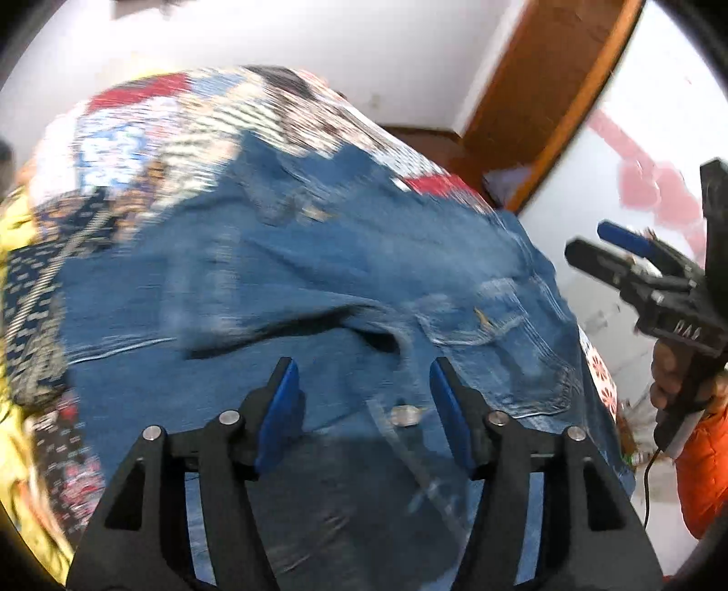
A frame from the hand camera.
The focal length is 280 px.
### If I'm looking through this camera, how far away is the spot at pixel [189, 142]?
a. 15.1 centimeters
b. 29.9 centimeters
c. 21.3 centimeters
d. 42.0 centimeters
b

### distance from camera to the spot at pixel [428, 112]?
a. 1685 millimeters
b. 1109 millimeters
a

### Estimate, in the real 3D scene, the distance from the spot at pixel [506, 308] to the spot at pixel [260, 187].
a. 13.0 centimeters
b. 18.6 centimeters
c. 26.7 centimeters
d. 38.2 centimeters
c

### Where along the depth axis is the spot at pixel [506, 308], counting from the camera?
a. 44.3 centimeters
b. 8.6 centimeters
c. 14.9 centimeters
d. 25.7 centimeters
d

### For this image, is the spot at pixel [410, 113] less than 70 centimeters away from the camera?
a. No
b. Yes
a

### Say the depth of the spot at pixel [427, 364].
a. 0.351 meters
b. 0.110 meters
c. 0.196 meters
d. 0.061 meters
c

